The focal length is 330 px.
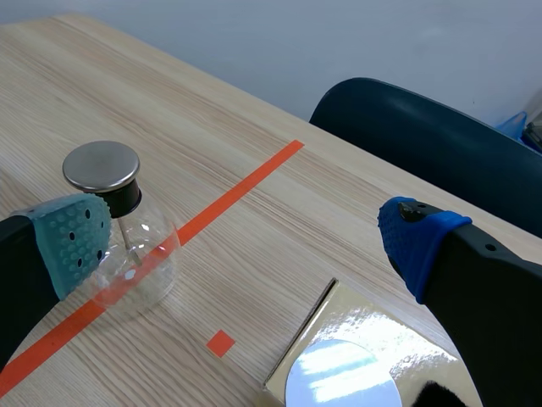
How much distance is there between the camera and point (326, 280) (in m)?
0.376

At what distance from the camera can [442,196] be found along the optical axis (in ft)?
1.660

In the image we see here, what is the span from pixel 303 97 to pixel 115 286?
1.061 m

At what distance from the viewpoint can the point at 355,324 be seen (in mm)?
237

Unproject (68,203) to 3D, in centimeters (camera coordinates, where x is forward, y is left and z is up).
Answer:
(9.0, 5.7, -0.1)

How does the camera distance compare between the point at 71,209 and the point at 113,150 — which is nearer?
the point at 71,209

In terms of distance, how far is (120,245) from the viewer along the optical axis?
0.267 m

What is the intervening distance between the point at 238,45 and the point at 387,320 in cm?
96.6

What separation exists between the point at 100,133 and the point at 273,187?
0.905 feet

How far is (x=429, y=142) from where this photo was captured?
55.1 cm

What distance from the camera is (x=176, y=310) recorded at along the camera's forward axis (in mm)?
329

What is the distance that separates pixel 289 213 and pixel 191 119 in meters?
0.245

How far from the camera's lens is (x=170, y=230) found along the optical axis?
1.010 ft

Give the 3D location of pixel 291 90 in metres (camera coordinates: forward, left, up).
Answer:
(1.178, -0.056, 0.395)

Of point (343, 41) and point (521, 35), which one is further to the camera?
point (521, 35)

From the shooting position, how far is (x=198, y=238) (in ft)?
1.282

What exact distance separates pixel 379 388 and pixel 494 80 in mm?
1695

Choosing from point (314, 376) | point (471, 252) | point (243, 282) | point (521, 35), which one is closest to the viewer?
point (471, 252)

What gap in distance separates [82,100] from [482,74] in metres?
1.548

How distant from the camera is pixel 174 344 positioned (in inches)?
12.09

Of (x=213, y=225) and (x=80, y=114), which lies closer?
(x=213, y=225)

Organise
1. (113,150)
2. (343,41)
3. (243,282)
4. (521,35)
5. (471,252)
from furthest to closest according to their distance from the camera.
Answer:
(521,35)
(343,41)
(243,282)
(113,150)
(471,252)

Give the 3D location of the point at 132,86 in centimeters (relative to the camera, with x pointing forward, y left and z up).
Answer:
(59.9, 26.1, 21.0)
